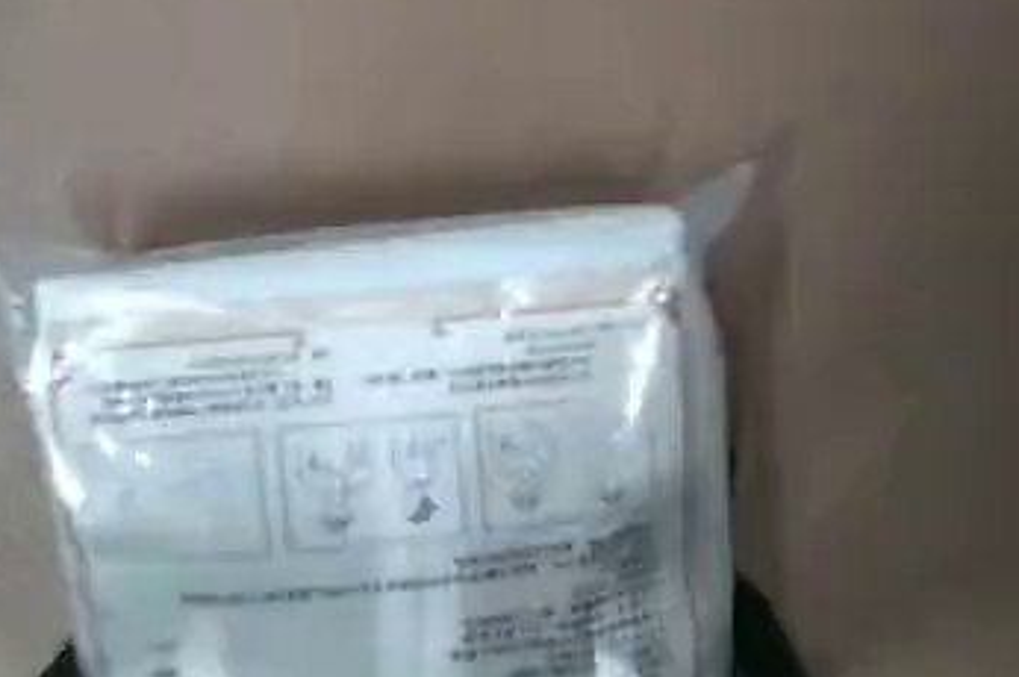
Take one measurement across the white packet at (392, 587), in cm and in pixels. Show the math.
Actual size: about 6.8 cm
Opposite edges: (79, 631), (729, 541)
Apparent size = sqrt((729 - 79)^2 + (631 - 541)^2) = 656 px
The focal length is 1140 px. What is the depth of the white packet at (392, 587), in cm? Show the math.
Depth = focal length * actual size / apparent size = 1140 * 6.8 / 656 = 11.8 cm
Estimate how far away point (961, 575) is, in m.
0.143
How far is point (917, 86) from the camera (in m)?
0.131
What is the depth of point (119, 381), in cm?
11.2
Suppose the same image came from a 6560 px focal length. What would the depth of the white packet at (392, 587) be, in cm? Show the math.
Depth = focal length * actual size / apparent size = 6560 * 6.8 / 656 = 68.0 cm
